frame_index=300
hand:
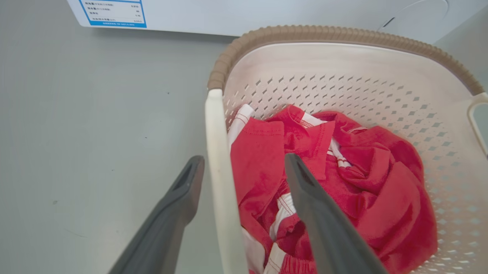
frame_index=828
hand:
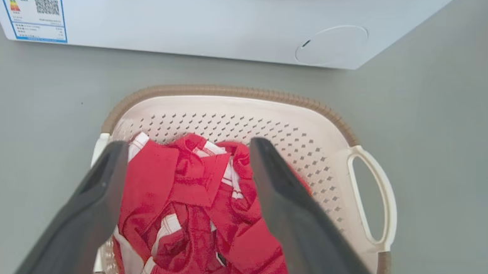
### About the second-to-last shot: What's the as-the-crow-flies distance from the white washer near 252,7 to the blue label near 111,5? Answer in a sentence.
A string stretched from the white washer near 252,7 to the blue label near 111,5 would measure 7.0 inches.

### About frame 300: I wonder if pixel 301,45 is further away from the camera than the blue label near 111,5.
no

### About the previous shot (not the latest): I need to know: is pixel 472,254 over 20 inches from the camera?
no

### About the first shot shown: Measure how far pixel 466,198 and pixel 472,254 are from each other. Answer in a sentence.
As the crow flies, pixel 466,198 to pixel 472,254 is 2.5 inches.

